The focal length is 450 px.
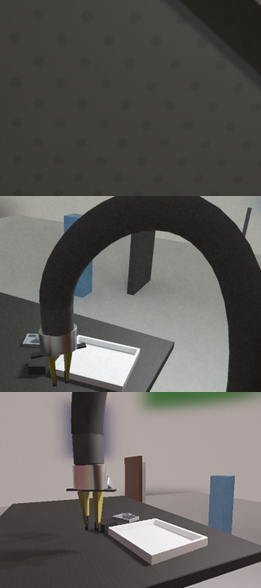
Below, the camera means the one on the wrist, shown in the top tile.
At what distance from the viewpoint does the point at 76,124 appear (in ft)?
0.568

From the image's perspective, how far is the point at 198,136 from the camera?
183mm

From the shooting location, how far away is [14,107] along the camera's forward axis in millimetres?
166

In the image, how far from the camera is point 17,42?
6.17 inches

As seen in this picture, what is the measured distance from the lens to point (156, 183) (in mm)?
190

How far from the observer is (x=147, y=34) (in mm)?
163

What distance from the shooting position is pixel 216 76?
0.568 feet
